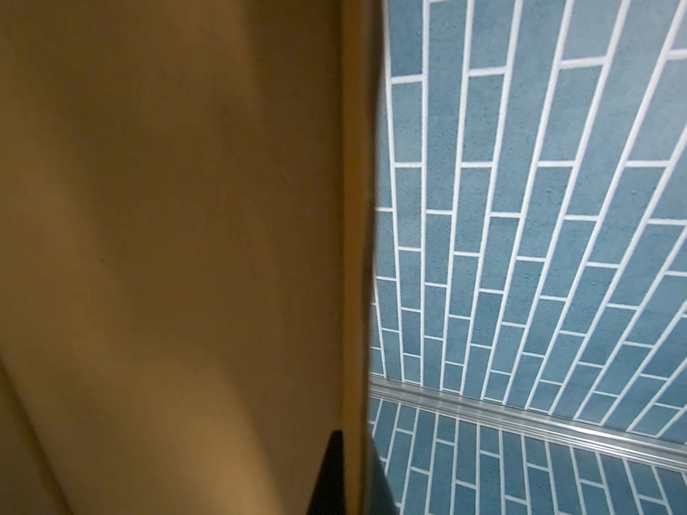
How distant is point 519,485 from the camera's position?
54.7cm

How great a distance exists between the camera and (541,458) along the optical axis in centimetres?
57.3

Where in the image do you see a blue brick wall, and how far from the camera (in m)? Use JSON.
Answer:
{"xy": [567, 217], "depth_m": 0.381}

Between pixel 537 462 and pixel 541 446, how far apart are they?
0.107 feet

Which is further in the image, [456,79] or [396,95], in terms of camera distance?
[396,95]

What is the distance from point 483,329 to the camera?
529 millimetres

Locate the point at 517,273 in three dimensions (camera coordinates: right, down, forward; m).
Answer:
(0.251, 0.023, 0.448)

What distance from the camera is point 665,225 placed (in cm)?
35.0

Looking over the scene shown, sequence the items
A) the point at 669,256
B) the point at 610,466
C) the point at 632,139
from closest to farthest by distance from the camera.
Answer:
the point at 632,139
the point at 669,256
the point at 610,466

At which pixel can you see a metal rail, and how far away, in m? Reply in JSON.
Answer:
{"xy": [567, 433], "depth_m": 0.582}

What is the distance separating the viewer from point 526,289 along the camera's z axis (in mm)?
458

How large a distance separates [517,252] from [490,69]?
0.726 ft

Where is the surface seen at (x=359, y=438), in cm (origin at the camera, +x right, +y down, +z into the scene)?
(0.4, 4.2, 7.7)

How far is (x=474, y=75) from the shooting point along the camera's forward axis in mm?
334

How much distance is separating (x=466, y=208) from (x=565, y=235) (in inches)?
4.90

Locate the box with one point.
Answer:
(111, 217)

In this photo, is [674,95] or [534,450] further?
[534,450]

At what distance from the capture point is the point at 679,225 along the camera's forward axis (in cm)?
34.5

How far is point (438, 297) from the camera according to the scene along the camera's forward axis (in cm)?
52.2

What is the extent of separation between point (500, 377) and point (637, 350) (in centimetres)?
20.7
